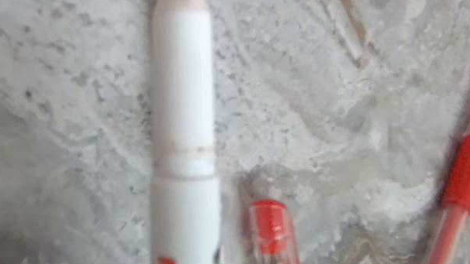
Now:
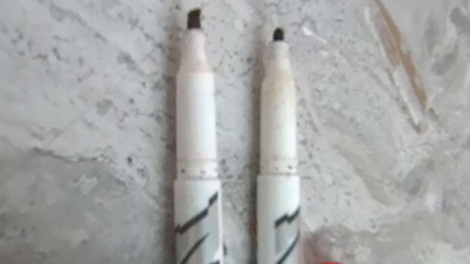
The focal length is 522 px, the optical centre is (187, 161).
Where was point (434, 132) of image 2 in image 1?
[376, 67]
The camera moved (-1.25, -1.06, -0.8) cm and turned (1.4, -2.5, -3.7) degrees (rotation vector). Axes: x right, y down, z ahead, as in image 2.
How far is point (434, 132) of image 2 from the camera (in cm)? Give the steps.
In image 1: (376, 67)
Lens distortion: small, but non-square pixels can throw off triangulation
Depth ~ 17.0 cm
